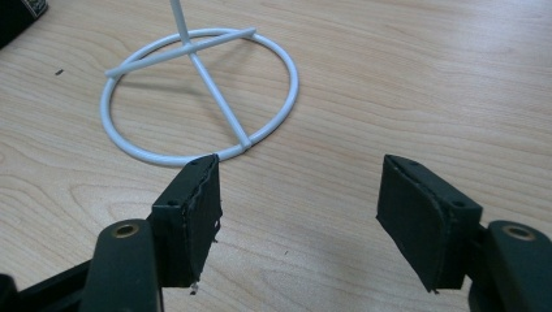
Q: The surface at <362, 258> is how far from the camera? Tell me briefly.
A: Looks like 0.131 m.
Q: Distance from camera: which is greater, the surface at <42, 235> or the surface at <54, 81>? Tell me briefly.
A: The surface at <54, 81> is deeper.
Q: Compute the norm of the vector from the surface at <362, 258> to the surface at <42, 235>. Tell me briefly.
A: It comes to 0.158 m.
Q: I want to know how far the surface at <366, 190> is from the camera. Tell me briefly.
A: About 0.151 m from the camera.
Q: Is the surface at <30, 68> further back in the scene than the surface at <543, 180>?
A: Yes.
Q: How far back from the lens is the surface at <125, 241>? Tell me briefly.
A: Maybe 0.061 m.
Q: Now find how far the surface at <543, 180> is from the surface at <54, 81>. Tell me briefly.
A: It comes to 0.323 m.
